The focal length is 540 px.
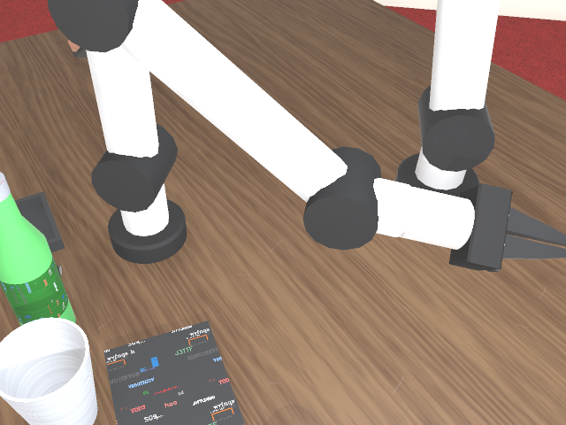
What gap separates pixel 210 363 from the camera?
0.611m

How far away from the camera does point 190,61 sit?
0.536 meters

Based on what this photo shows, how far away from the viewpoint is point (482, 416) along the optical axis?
1.964 ft

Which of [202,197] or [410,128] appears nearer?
[202,197]

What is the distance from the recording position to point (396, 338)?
26.25 inches

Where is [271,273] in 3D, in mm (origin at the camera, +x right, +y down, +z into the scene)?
(-16, 82, 734)

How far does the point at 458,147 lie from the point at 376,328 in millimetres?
271

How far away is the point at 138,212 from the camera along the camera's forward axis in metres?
0.697

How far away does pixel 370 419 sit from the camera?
0.590m

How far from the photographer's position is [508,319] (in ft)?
2.280

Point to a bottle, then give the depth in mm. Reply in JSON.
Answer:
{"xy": [19, 255], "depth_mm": 541}

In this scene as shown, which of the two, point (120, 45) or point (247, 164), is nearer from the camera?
point (120, 45)

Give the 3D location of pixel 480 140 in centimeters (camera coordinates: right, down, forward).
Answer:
(26.3, -9.6, 73.7)

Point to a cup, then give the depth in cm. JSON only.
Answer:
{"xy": [44, 371], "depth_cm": 56.6}

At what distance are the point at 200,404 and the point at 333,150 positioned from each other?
12.55 inches

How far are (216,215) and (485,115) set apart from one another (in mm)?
399

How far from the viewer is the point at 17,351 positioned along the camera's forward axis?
528 millimetres

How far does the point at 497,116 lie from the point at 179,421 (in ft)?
2.621

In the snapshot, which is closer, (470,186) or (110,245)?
(110,245)
